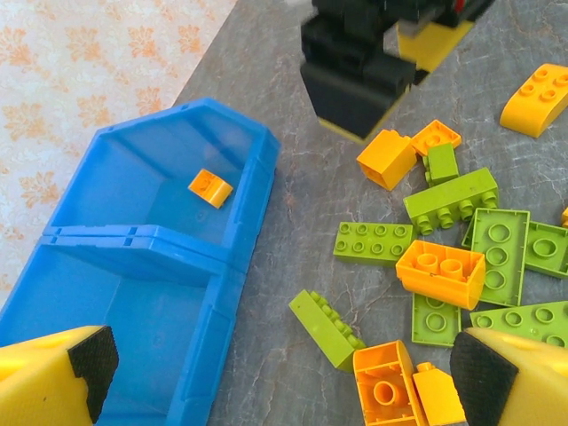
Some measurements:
**Packing a shelf left to right in the order shown in the photo, does the orange curved brick at (541,98) go in after or before the lime green brick at (437,319)?**
after

**Seen from the wrist camera, should the robot steer its gripper right or left to approach the lime green brick at (437,319)?**
right

**Seen from the wrist camera, if the arm fetches the orange curved brick at (541,98) and brings it back to the gripper's starting point, is the trip out a move to the left?**
no

